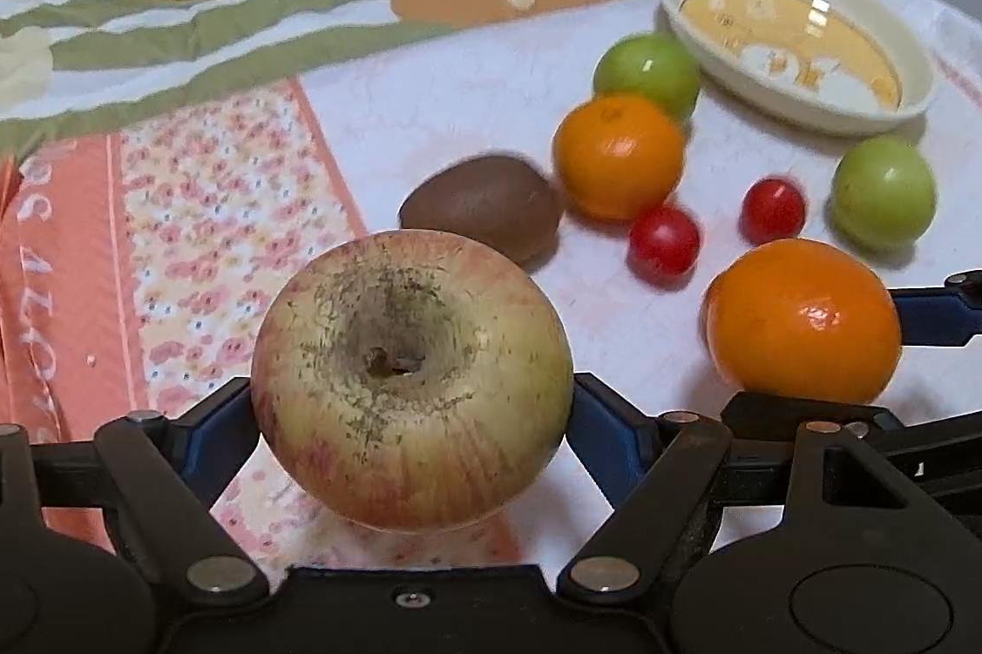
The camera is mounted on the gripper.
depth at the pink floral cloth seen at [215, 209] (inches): 11.8
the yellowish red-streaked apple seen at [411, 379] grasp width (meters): 0.067
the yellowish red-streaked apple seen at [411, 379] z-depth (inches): 4.8
